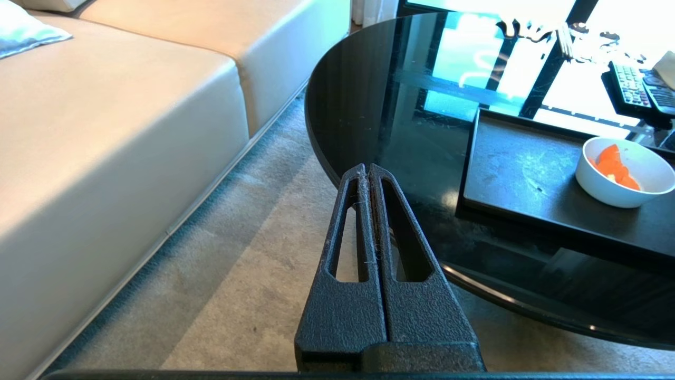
Roughly how far is point <273, 92> from point <113, 133> in the actual scene? Report lengths in cm. 56.2
Figure out the depth difference between point <91, 317> and the closer point <476, 148>
Report lengths in cm. 10.0
what is distance of point <273, 92> to the camera
Report lengths in cm. 109.9
What's the camera's distance to point <209, 287>? Report lengths in cm. 89.3
Need the closer of point <289, 185> and point <113, 133> to the camera. point <113, 133>
How much distance separates the camera from point <195, 320>? Report lengths in cm. 83.2
